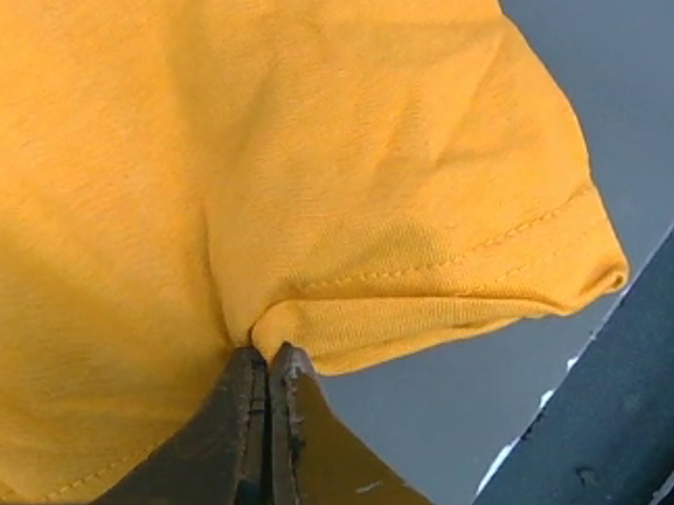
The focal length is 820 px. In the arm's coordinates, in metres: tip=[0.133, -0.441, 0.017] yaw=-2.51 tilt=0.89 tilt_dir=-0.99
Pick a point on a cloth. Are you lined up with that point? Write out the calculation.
Cloth: pixel (19, 92)
Spot straight below the gripper: (269, 369)
Error right in the picture ≈ -0.044 m
Error up in the picture ≈ 0.050 m
Picture right, in the arm's axes = (cos(yaw), sin(yaw)) = (cos(-2.51), sin(-2.51)) = (-0.807, -0.590)
Picture up, in the arm's axes = (-sin(yaw), cos(yaw)) = (0.590, -0.807)
Move = error right × picture right + error up × picture up = -0.044 × (-0.807, -0.590) + 0.050 × (0.590, -0.807) = (0.065, -0.014) m
Target = tip + move = (0.133, -0.441) + (0.065, -0.014) = (0.198, -0.455) m
Distance to move = √(0.065² + (-0.014)²) = 0.066 m
Lined up (within 0.02 m)? 0.066 ≥ 0.02, so no
